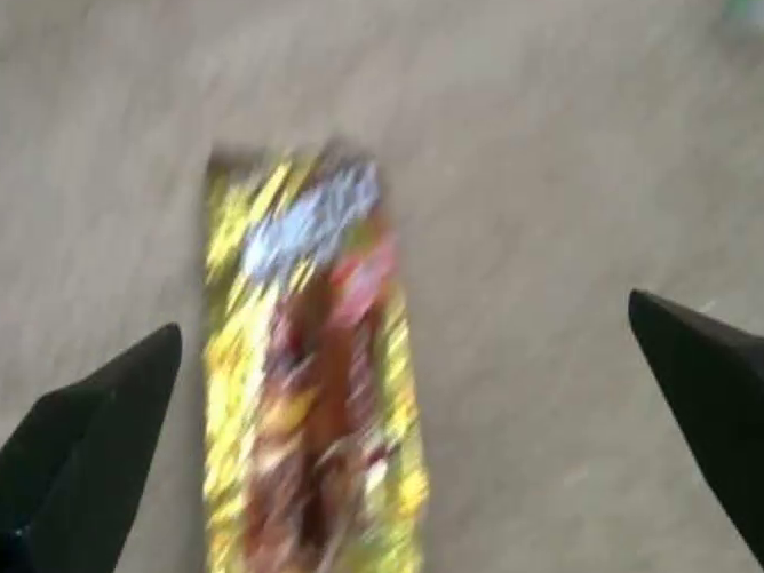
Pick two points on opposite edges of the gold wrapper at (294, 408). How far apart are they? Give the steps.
Actual size ~ 7.4 cm
Opposite edges: (205, 408), (416, 408)
Size in pixels = 416 - 205 = 211 px
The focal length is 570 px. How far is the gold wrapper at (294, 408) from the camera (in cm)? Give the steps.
Depth = focal length * actual size / size in pixels = 570 * 7.4 / 211 = 20.0 cm
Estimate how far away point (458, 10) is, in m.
0.295
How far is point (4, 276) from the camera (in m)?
0.219
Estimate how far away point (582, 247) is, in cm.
24.1
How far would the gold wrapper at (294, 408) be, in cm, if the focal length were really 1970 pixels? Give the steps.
Depth = focal length * actual size / size in pixels = 1970 * 7.4 / 211 = 69.1 cm
